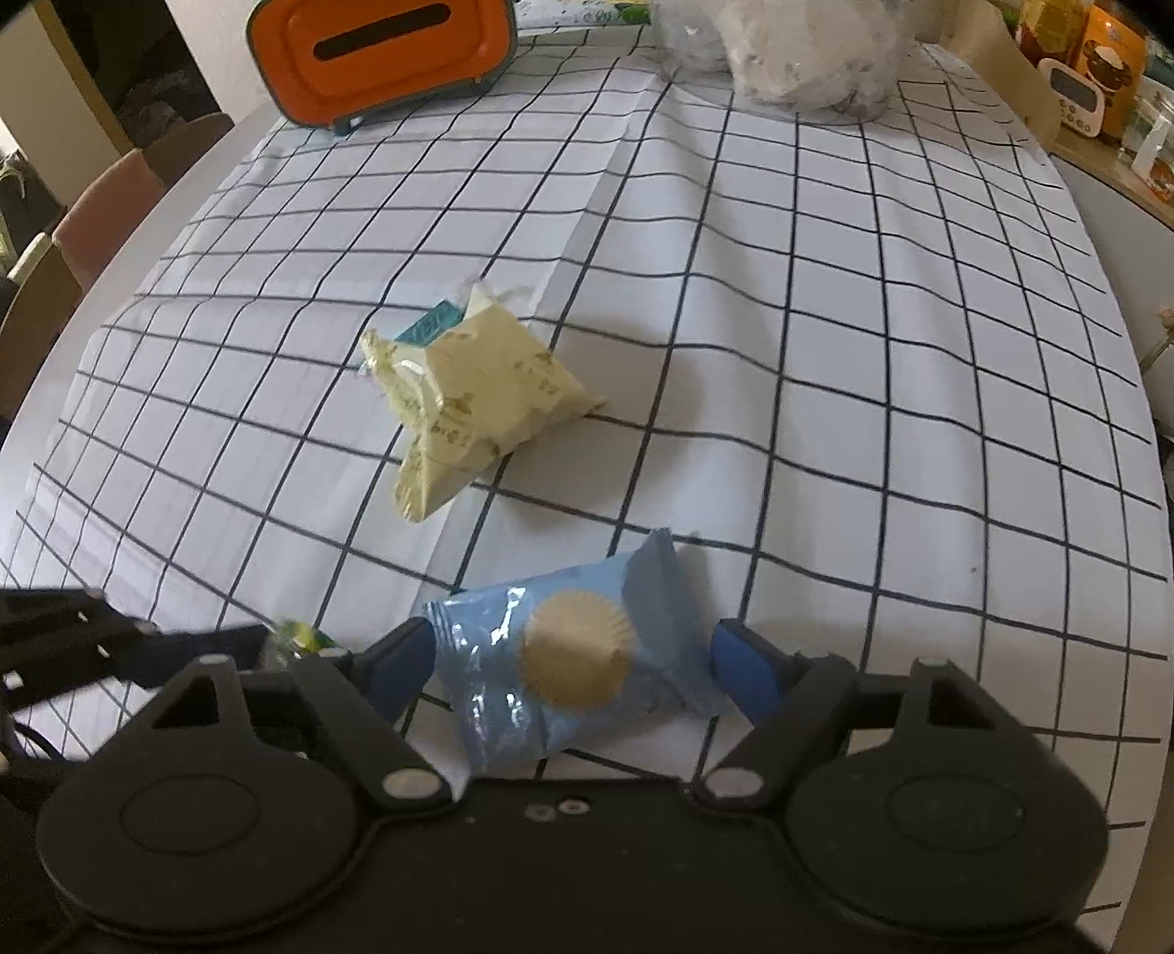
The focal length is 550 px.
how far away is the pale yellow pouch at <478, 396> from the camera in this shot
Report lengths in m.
It's about 0.162 meters away.

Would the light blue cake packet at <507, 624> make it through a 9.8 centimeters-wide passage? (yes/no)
yes

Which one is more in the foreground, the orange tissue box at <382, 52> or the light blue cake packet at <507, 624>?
That would be the light blue cake packet.

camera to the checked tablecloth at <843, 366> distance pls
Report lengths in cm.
The camera is 20.0 centimeters from the checked tablecloth at <843, 366>.

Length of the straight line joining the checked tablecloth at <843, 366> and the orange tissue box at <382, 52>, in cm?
It's about 36.8 centimeters.

